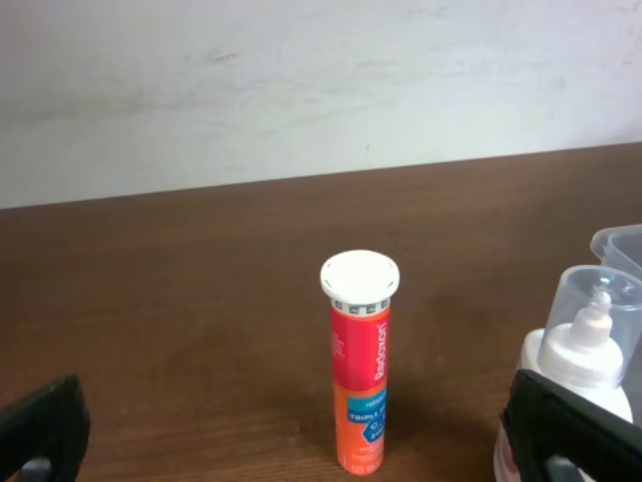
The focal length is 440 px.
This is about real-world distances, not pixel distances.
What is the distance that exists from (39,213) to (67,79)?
189 mm

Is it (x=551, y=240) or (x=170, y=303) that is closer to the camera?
(x=170, y=303)

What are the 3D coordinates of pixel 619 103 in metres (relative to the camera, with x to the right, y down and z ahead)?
(0.424, -0.195, 0.631)

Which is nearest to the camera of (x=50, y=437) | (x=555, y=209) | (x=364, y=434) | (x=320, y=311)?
(x=50, y=437)

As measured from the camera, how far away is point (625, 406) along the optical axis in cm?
19.1

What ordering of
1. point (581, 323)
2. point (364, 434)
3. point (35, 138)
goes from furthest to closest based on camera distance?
1. point (35, 138)
2. point (364, 434)
3. point (581, 323)

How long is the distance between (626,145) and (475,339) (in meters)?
0.507

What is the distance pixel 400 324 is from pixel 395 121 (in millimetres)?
342

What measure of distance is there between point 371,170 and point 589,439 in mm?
577

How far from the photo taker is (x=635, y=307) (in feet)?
0.680

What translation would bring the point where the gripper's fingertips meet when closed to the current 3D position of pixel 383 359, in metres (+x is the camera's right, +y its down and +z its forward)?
(0.034, 0.021, 0.109)

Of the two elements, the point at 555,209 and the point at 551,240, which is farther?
the point at 555,209

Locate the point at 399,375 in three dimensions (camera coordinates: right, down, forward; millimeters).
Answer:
(56, 96, 314)

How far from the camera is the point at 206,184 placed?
24.39 inches

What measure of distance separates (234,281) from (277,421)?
167 mm

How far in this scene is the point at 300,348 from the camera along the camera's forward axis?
34.2cm

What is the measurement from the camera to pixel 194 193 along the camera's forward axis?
23.88 inches

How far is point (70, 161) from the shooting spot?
0.576 metres

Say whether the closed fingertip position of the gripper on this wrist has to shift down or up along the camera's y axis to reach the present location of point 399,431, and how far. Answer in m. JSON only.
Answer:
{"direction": "down", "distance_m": 0.087}

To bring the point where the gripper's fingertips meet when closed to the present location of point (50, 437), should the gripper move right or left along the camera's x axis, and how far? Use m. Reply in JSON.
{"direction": "left", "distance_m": 0.046}

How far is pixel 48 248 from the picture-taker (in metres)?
0.498

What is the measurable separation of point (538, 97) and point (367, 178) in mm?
263

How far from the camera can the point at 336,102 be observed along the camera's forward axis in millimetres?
582

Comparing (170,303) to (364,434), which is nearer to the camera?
(364,434)

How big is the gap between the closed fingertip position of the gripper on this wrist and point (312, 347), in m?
0.253

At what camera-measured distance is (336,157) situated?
2.043ft

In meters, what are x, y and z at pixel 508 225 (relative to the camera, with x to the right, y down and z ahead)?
(0.204, -0.017, 0.481)
